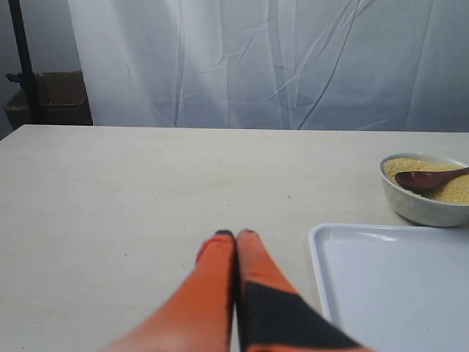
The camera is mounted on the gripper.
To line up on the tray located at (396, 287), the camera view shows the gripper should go down.
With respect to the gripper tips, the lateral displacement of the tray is 162 mm right.
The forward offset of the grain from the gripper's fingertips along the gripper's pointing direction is 366 mm.
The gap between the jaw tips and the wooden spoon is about 441 mm.
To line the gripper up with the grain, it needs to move 228 mm right.
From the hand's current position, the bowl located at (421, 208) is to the right.
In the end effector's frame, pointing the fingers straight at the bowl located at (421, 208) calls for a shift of 219 mm right and 132 mm down.
